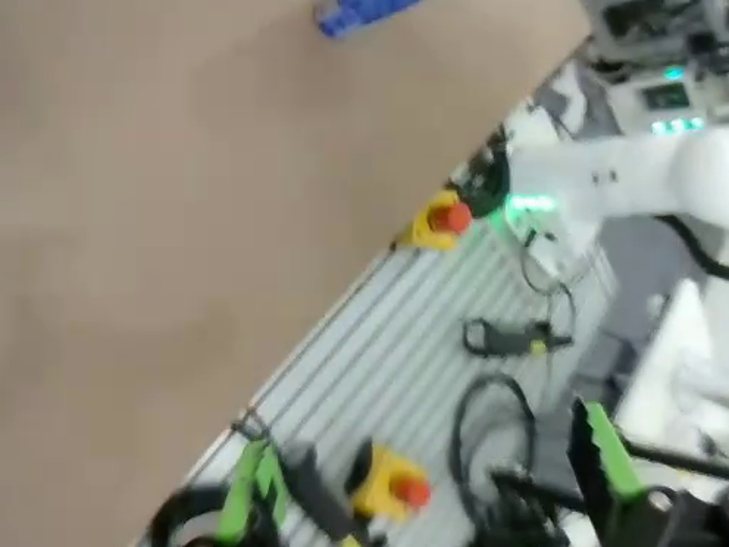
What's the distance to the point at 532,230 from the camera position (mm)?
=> The distance from the camera to the point at 532,230 is 773 millimeters.
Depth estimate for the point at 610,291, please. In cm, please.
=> The point at 610,291 is at a depth of 98.8 centimeters.
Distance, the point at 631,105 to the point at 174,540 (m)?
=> The distance of the point at 631,105 from the point at 174,540 is about 2.782 meters.
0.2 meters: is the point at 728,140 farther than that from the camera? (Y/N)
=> Y.
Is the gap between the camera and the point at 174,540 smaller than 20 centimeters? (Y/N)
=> N.
